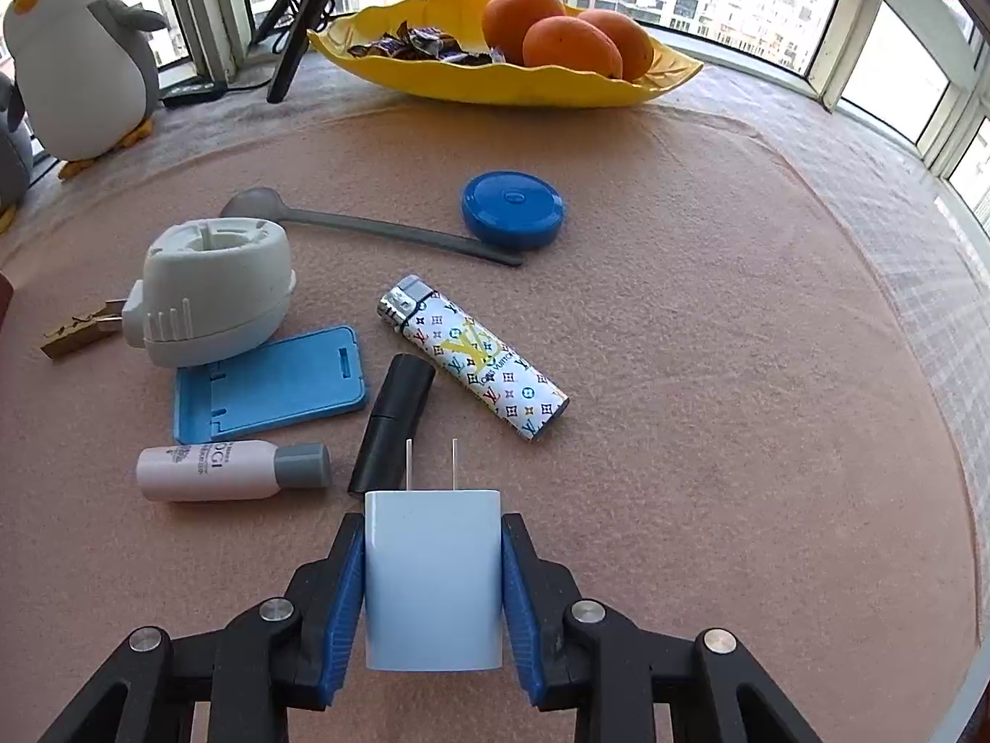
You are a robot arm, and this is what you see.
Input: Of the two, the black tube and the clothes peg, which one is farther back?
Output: clothes peg
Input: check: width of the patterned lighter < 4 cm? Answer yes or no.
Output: yes
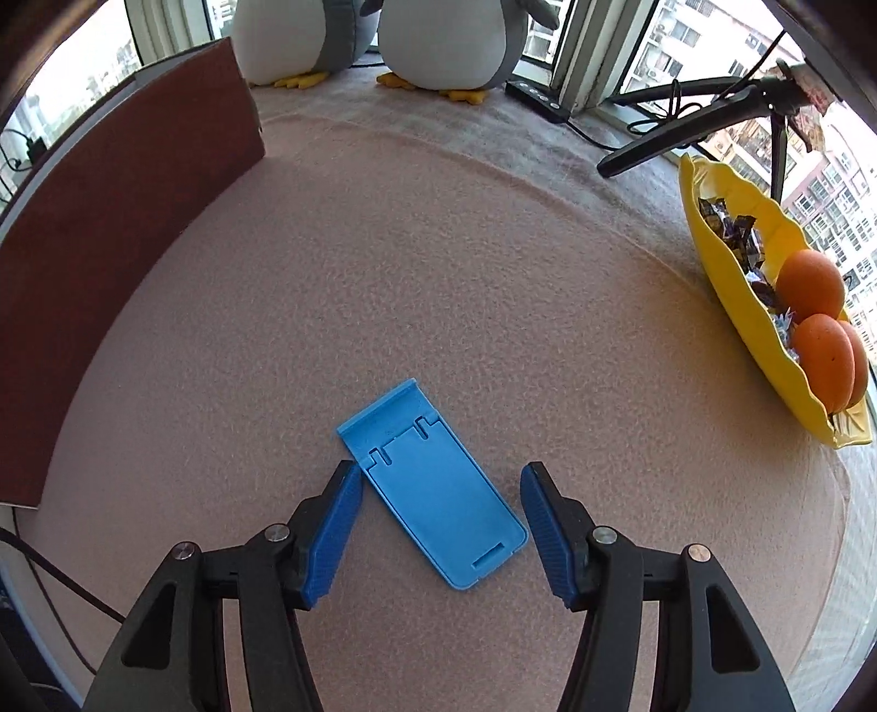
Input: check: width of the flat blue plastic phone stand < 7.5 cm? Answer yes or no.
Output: yes
